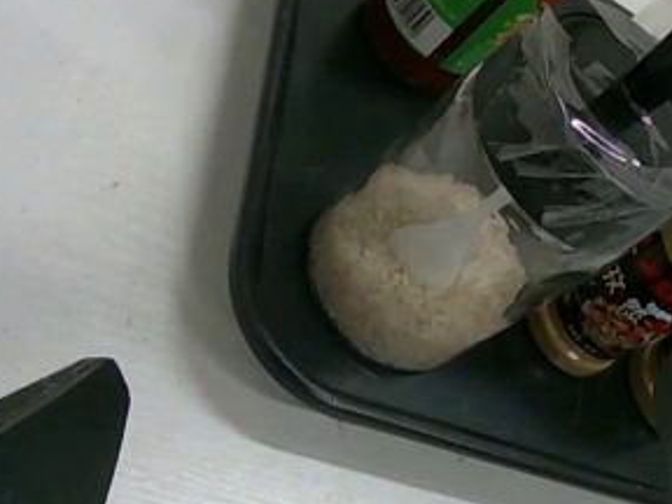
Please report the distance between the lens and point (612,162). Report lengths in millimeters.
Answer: 200 mm
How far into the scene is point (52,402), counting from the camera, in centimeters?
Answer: 12.8 cm
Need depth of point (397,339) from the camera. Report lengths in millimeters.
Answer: 268 mm
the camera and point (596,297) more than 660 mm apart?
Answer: No
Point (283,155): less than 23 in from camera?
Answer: Yes
